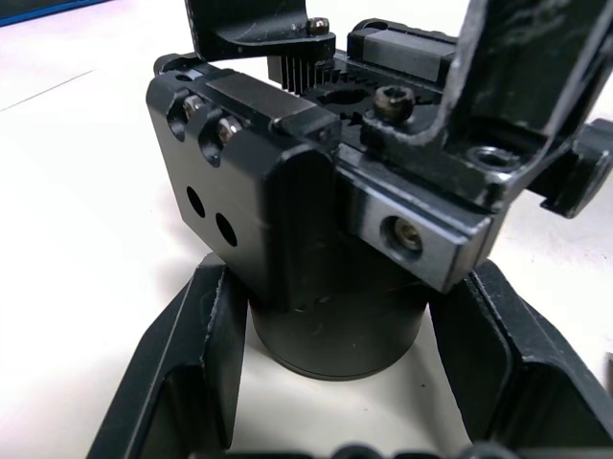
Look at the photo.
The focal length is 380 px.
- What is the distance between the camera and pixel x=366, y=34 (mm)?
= 73
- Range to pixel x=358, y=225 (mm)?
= 57
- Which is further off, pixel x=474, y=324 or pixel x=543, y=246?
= pixel x=543, y=246
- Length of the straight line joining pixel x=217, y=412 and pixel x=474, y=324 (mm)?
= 47
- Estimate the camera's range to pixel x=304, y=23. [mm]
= 77
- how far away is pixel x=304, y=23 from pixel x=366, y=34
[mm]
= 14
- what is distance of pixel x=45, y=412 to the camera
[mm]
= 85
